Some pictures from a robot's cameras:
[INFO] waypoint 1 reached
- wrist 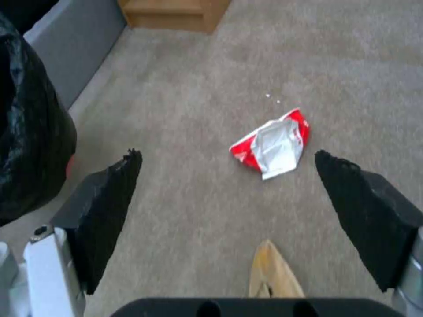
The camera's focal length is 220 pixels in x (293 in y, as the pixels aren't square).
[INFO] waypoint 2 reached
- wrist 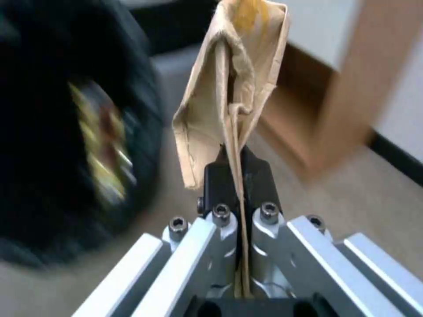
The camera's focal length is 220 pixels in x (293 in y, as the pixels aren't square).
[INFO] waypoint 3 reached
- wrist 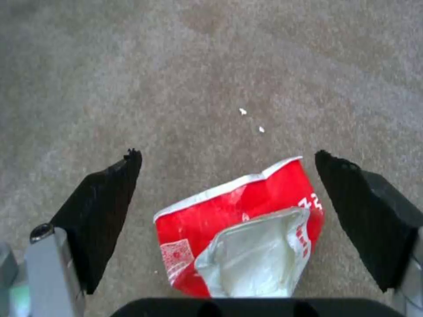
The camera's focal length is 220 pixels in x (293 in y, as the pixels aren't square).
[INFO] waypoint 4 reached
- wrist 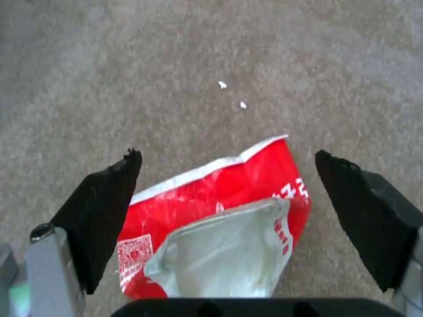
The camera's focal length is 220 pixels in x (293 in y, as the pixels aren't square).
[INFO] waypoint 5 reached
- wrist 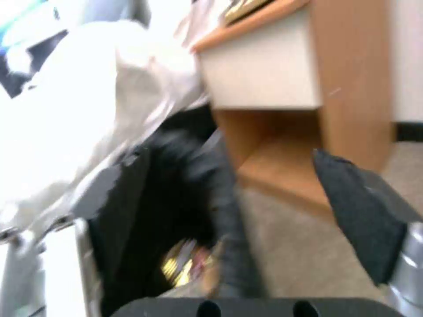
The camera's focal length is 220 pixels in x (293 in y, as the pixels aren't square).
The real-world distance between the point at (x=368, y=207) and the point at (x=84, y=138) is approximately 0.608 m.
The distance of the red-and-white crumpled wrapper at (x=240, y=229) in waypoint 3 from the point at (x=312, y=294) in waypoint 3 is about 0.099 m.
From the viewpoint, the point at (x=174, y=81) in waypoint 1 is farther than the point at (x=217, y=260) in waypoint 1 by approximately 0.269 m.
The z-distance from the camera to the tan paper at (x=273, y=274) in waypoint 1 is 0.328 m.
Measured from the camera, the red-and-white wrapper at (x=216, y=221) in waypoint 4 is 0.132 m away.
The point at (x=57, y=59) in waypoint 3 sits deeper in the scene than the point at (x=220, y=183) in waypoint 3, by 0.085 m.
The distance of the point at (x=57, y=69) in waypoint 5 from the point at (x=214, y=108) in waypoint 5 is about 0.437 m.
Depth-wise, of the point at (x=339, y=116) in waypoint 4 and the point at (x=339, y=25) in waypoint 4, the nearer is the point at (x=339, y=116) in waypoint 4.
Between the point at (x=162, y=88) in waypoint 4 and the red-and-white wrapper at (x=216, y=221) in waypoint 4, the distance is 0.156 m.
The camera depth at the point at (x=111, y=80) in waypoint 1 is 0.755 m.
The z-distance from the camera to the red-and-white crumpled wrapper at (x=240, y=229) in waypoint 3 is 0.153 m.
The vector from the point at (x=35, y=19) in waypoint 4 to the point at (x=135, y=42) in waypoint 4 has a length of 0.150 m.
